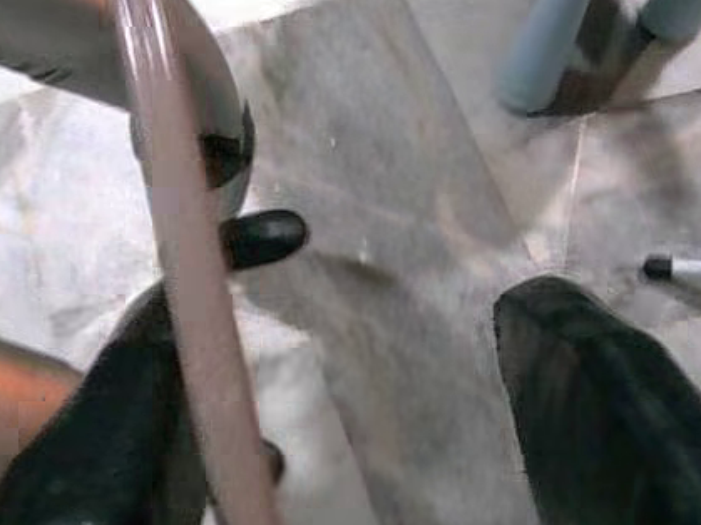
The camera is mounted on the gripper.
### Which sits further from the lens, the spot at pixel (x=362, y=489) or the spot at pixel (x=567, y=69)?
spot at pixel (x=567, y=69)

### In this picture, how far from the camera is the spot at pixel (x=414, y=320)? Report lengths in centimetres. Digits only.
83.5

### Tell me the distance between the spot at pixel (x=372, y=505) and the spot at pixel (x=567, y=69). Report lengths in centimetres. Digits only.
61.9

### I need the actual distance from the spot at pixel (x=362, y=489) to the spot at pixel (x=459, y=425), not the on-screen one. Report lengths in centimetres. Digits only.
13.4

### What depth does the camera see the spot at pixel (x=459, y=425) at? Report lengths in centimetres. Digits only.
80.2

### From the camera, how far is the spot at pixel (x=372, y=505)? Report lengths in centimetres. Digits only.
77.9

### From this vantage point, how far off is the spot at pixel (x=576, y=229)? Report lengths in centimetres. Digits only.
87.0

